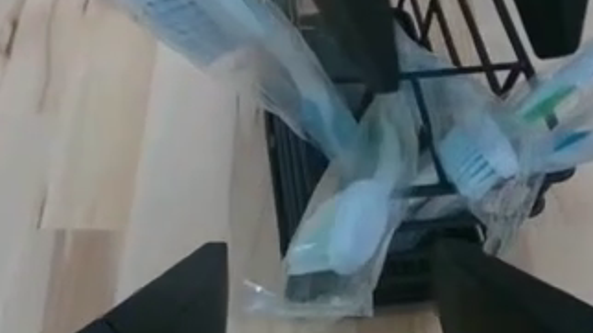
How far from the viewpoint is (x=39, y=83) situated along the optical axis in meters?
0.301

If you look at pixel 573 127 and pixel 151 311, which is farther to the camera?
pixel 573 127

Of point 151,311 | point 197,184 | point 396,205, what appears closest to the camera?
point 151,311

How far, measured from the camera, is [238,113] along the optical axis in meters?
0.296

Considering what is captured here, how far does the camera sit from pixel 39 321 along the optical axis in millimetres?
238

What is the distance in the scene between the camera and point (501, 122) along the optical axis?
5.92 inches

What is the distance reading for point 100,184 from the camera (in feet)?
0.891

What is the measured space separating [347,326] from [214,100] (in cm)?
12.9

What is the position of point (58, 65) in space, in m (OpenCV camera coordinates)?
(-0.125, -0.053, 0.308)

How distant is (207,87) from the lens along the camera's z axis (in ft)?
0.996

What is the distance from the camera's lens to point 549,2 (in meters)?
0.129

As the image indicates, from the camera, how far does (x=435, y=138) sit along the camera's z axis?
0.164m

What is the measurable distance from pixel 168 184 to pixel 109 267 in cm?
4.6

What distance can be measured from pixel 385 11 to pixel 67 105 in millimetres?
221

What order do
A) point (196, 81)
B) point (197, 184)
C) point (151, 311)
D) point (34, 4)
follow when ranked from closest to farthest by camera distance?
point (151, 311)
point (197, 184)
point (196, 81)
point (34, 4)

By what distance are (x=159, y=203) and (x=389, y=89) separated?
0.555ft

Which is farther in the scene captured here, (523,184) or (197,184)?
(197,184)

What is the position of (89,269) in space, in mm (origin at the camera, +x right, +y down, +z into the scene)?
(-87, 43, 250)

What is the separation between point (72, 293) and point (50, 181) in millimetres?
57

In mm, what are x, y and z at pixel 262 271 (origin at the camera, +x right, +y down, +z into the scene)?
(-14, 44, 252)

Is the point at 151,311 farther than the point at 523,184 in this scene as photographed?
No

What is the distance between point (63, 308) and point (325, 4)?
0.179 metres

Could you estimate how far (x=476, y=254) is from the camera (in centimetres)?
9.8
